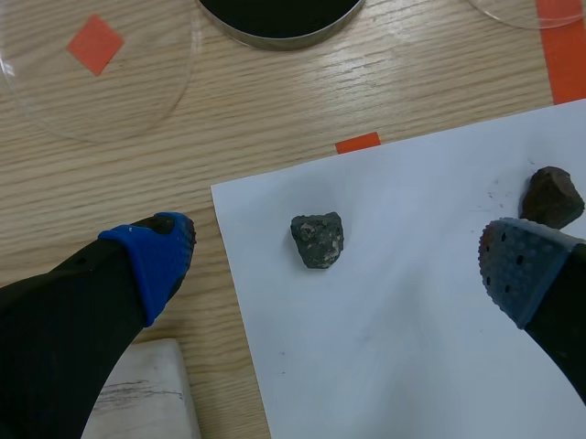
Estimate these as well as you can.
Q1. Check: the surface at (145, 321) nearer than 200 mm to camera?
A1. yes

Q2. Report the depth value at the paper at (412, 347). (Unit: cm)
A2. Roughly 16.9 cm from the viewpoint.

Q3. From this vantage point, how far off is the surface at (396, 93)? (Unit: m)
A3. Depth: 0.163 m.

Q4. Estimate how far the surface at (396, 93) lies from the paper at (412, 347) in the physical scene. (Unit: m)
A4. I get 0.118 m.

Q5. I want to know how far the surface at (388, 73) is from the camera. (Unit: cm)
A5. The surface at (388, 73) sits about 16.3 cm away.

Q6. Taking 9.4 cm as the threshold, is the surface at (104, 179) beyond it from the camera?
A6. yes

